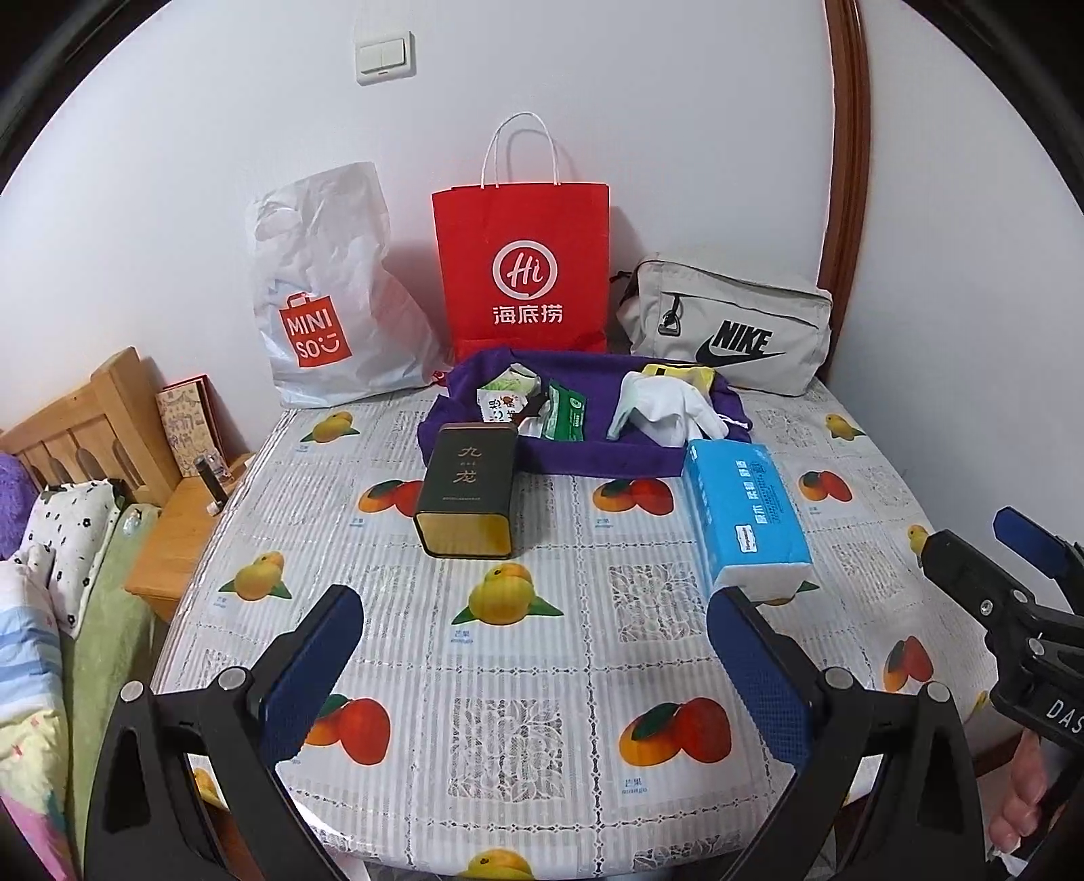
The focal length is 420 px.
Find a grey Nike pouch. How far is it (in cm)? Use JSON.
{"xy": [732, 325], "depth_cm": 52.6}
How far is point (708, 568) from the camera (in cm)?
31.9
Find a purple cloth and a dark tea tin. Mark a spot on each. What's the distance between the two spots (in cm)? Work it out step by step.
Purple cloth: at (590, 457), depth ≈ 42.4 cm
Dark tea tin: at (467, 498), depth ≈ 33.3 cm
Difference in the image plane ≈ 11.7 cm
Depth difference = 42.4 − 33.3 = 9.1 cm
Total distance = √(difference in the image plane² + depth difference²) = √(11.7² + 9.1²) = 14.8 cm
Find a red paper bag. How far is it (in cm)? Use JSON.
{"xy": [524, 270], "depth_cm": 50.5}
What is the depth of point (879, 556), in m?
0.332
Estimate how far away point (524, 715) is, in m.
0.257
